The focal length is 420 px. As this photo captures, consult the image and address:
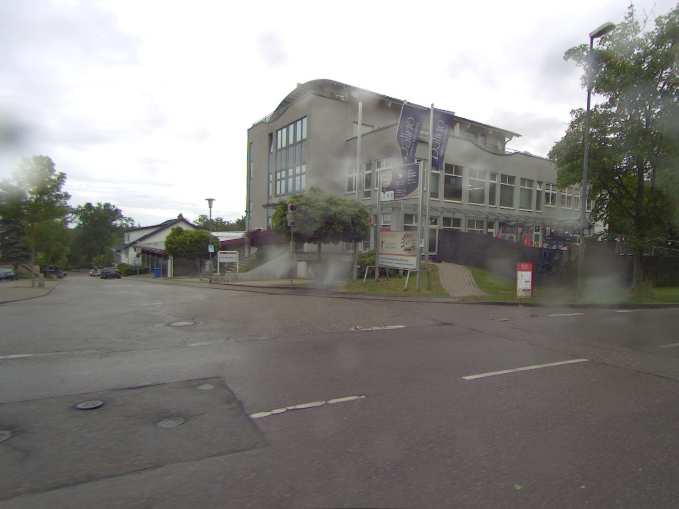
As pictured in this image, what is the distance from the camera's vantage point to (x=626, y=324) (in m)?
8.98

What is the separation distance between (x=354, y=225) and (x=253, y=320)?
32.3ft

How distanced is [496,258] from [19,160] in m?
28.6

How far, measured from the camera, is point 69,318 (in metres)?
8.75

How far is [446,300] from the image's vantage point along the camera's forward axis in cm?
1233

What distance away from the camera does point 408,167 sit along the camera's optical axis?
16.8 metres

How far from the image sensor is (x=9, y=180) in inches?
1010

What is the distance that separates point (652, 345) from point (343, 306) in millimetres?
6687

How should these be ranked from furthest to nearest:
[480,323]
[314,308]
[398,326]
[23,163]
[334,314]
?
[23,163], [314,308], [334,314], [480,323], [398,326]

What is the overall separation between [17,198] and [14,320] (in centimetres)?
2240

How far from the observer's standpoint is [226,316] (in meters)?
9.16

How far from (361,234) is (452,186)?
13809 mm

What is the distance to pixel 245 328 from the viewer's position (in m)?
7.87

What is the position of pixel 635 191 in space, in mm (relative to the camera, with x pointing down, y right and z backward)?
(-2339, 11352, -15428)

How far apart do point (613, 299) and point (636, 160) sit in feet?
14.7

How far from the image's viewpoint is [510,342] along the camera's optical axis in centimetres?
704

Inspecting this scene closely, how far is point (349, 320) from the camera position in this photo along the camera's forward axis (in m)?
8.78

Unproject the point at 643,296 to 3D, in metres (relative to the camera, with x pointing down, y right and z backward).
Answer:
(1.37, 10.38, -13.71)

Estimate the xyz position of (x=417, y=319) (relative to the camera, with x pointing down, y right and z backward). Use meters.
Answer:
(1.39, 1.74, -9.25)

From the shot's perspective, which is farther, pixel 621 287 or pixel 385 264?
pixel 385 264

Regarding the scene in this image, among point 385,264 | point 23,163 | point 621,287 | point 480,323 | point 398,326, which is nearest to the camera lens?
point 398,326

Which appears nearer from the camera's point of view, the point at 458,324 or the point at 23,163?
the point at 458,324

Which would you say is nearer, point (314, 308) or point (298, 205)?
point (314, 308)
